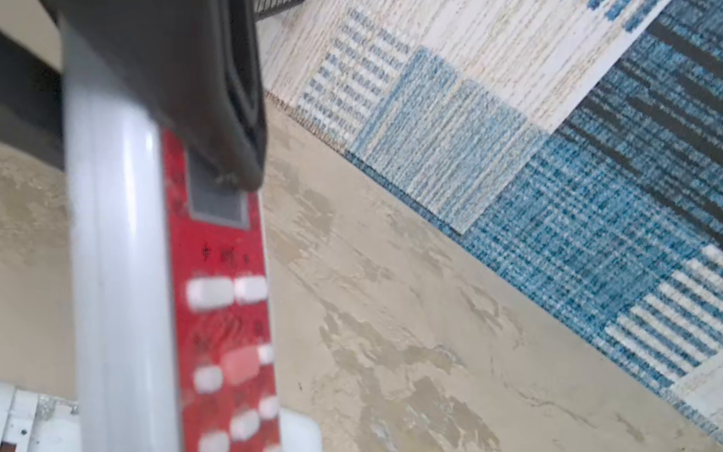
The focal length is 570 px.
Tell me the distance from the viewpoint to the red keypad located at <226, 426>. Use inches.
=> Somewhere near 3.4 inches.
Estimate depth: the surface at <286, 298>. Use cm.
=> The depth is 36.2 centimeters.
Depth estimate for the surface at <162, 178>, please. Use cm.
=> I'd estimate 7.6 centimeters.
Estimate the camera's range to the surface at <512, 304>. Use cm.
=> Approximately 52.2 centimeters.
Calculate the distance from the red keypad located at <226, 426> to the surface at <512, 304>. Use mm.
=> approx 457 millimeters
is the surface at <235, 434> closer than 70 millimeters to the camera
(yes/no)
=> no
